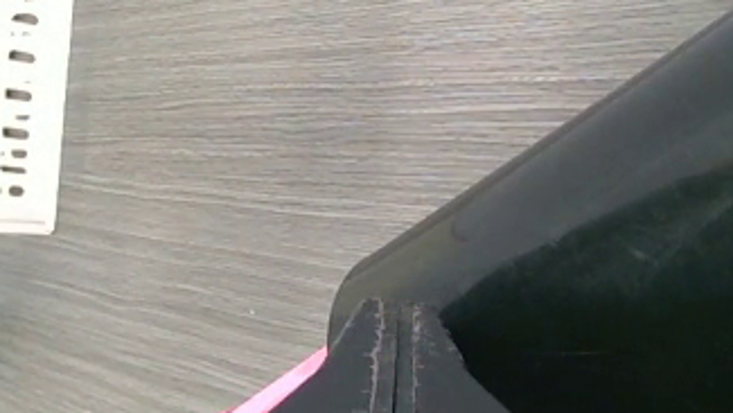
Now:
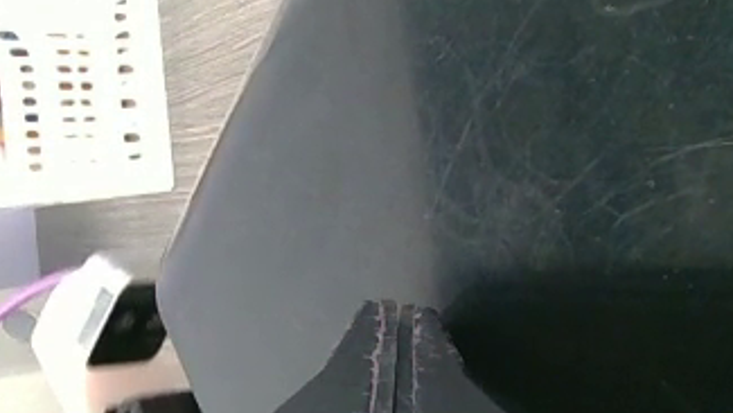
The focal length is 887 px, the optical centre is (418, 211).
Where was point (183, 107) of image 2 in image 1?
[83, 150]
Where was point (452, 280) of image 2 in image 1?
moved
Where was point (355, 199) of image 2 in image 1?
out of view
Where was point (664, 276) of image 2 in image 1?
moved
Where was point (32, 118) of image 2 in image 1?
out of view
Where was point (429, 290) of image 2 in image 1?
moved
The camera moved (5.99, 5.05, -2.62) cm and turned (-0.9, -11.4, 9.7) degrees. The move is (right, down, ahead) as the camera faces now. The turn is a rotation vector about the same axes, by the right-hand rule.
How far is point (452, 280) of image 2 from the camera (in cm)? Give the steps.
Same point in image 1: it moved, so can't triangulate
Depth by eye ≈ 14.8 cm
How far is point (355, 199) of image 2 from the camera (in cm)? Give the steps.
Same point in image 1: out of view, so can't triangulate
Depth by eye ≈ 16.5 cm
